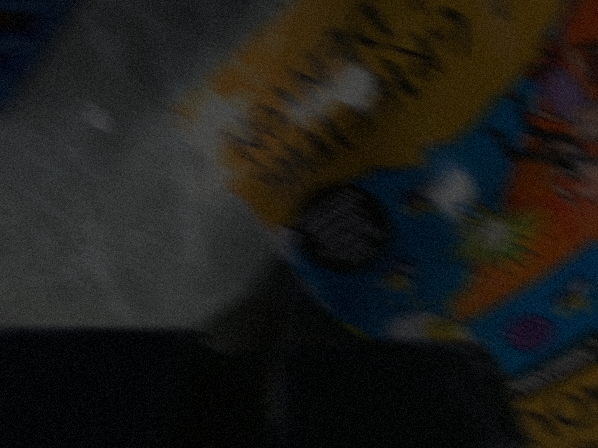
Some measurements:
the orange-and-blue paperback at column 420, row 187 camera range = 4.2in
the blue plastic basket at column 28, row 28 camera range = 4.5in
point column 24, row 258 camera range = 6.4in
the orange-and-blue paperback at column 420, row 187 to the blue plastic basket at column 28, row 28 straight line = 5.1in
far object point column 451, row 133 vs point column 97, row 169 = Point column 97, row 169
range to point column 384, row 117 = 4.1in
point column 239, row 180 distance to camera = 4.7in
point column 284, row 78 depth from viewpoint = 4.2in
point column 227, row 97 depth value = 4.4in
